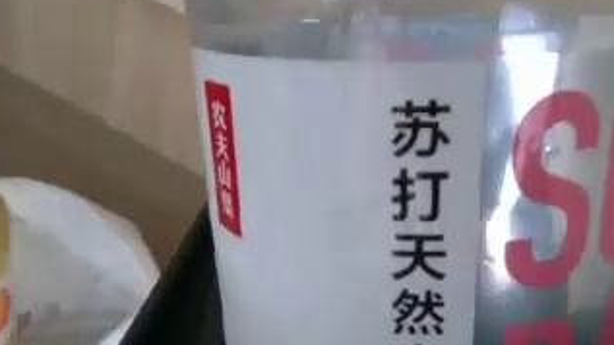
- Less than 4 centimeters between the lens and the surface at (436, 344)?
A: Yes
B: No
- B
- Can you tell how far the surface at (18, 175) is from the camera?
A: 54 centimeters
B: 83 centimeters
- A
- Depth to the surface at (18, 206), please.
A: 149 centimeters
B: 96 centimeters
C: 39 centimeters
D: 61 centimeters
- C
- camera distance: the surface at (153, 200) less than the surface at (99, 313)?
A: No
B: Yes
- A
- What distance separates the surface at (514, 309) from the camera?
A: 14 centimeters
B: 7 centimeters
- B
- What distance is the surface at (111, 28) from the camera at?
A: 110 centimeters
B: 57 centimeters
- B
